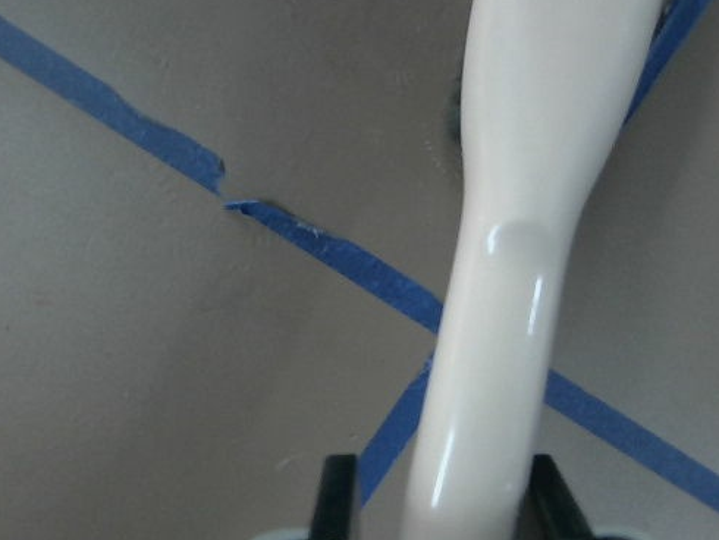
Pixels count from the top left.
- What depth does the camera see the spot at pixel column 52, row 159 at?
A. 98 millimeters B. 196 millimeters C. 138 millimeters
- B
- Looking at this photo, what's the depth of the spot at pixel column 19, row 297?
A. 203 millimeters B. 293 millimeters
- A
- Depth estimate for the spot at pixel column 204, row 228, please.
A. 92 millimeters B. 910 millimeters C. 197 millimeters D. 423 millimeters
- C
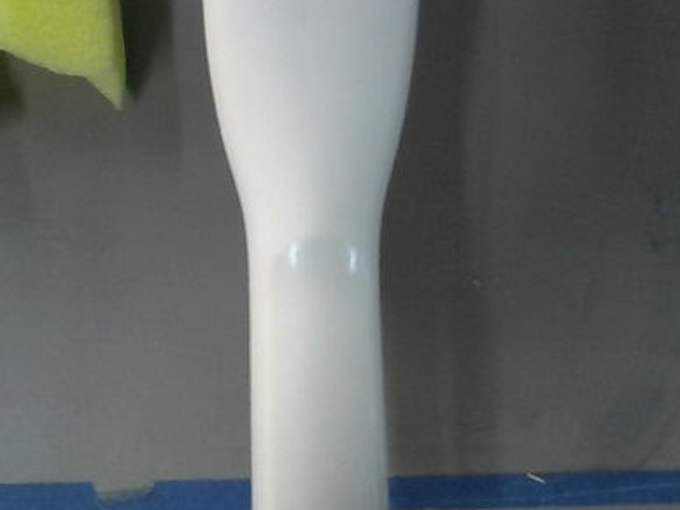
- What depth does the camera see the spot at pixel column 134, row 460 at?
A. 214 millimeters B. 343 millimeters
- A
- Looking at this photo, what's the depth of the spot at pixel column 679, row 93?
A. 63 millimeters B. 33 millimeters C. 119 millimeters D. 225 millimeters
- D
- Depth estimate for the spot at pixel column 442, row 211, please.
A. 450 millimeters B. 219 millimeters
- B
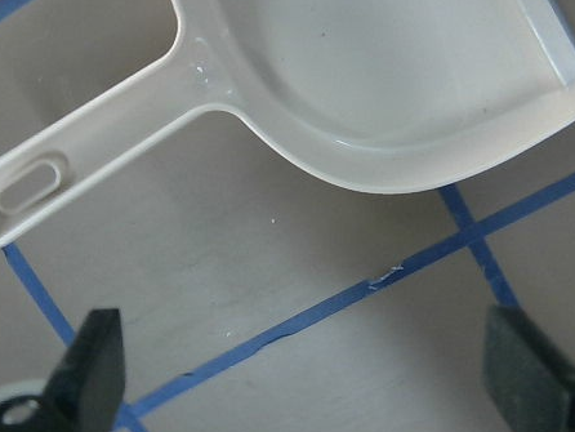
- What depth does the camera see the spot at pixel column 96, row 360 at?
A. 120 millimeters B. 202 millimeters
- A
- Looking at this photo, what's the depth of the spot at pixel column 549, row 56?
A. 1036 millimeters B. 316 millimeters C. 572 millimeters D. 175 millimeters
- B
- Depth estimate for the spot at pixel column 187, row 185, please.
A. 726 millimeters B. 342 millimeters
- B
